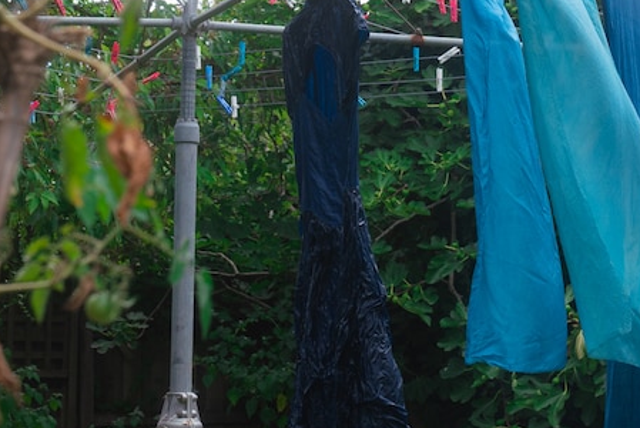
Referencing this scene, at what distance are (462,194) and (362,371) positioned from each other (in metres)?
2.16

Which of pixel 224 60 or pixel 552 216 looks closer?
pixel 552 216

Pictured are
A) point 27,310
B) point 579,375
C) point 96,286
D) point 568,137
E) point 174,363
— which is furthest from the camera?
point 27,310

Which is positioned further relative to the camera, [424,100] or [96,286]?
[424,100]

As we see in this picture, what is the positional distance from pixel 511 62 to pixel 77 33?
212 cm

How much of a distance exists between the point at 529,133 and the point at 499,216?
20cm

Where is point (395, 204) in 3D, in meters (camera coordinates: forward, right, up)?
(4.91, 0.29, 0.04)

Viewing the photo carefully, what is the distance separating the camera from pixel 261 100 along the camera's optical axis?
220 inches

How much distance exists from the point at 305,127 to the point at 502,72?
1.84ft

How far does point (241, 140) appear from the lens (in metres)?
5.72

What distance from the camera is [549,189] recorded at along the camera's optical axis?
2.71 metres

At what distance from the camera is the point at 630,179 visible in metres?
2.65

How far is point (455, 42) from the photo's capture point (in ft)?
11.4

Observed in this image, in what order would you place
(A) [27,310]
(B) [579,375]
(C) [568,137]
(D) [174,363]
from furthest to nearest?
(A) [27,310] > (B) [579,375] > (D) [174,363] > (C) [568,137]

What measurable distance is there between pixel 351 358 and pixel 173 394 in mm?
482

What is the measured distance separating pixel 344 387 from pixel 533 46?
93cm

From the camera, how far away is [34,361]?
21.0 ft

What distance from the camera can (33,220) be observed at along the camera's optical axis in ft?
15.3

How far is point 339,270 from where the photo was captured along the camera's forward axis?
3050 millimetres

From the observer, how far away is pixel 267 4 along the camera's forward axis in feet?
17.6

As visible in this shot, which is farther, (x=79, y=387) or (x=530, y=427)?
(x=79, y=387)

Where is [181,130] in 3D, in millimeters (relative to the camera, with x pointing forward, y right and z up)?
(3258, -355, 215)

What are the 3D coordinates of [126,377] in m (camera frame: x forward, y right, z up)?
(6.43, -0.97, -0.82)
